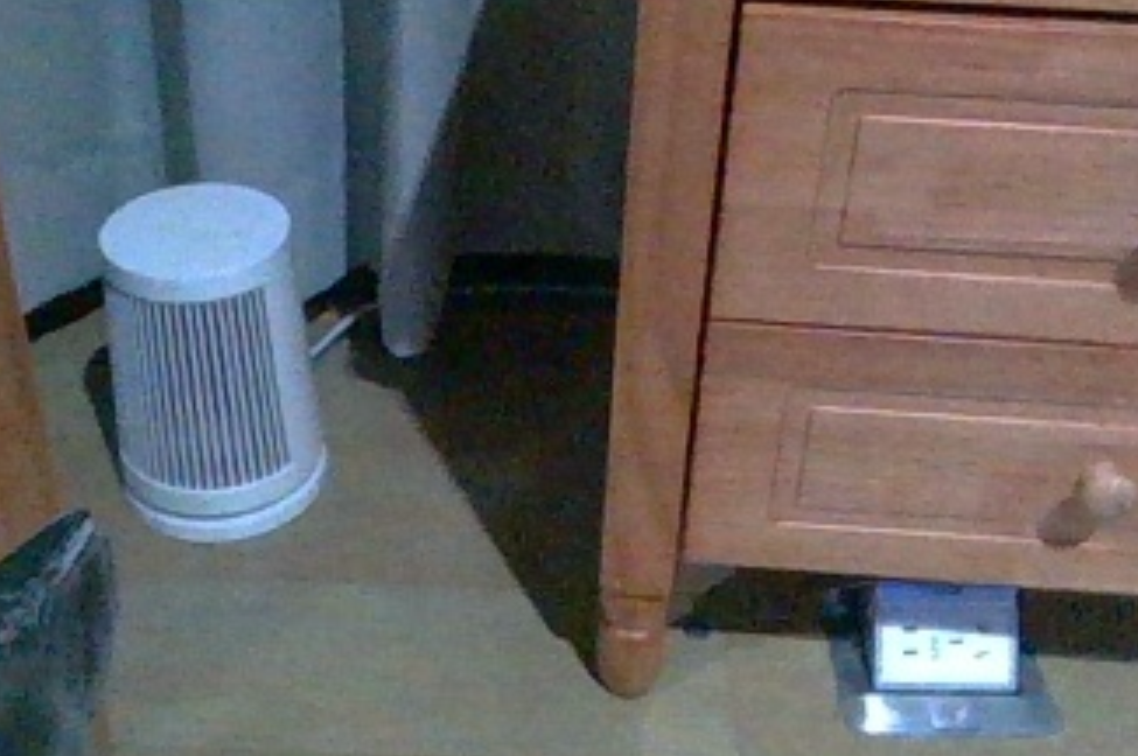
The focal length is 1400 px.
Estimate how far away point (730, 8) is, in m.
0.542
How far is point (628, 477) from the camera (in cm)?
67.8
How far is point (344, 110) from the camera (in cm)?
95.4
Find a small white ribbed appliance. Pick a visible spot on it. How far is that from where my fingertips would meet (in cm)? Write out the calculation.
Where the fingertips would meet: pixel (663, 576), depth: about 10.2 cm
Small white ribbed appliance: pixel (218, 439), depth: about 85.5 cm
Ahead = object depth - fingertip depth = 85.5 - 10.2 = 75.3 cm
Right of the fingertips: about -20.6 cm
Down from the fingertips: about 7.5 cm
Total distance = sqrt(ahead^2 + right^2 + down^2) = sqrt(75.3^2 + (-20.6)^2 + 7.5^2) = 78.4 cm
